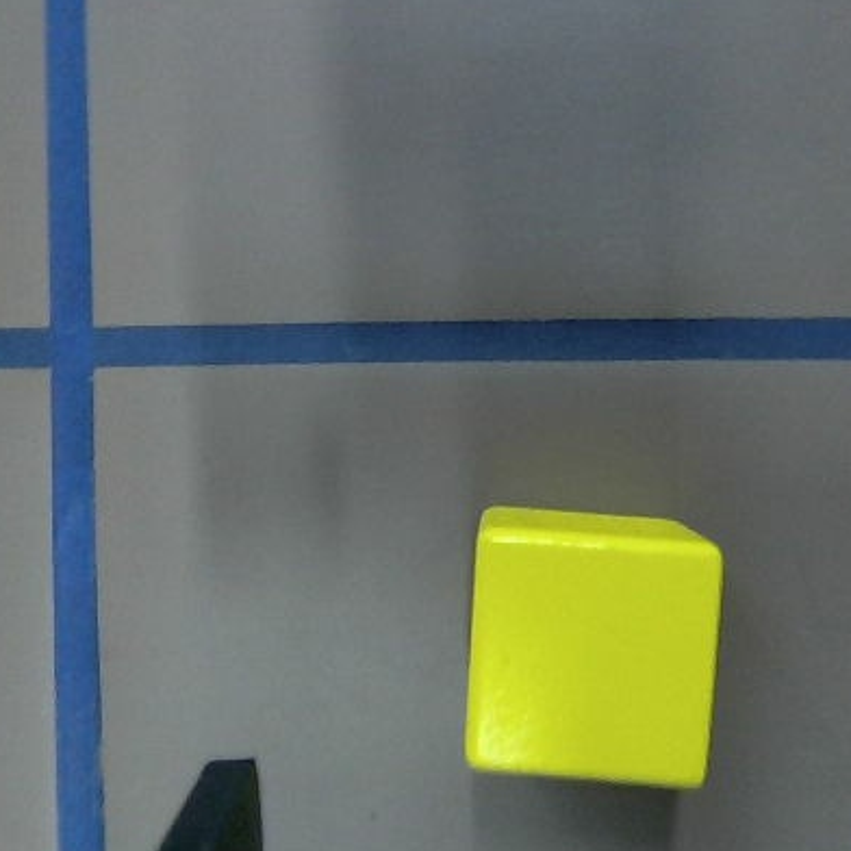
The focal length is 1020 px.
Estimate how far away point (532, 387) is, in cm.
25.2
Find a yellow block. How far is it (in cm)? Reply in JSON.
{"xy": [595, 606], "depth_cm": 20.4}
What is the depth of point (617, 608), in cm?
20.4
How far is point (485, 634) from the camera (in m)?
0.20
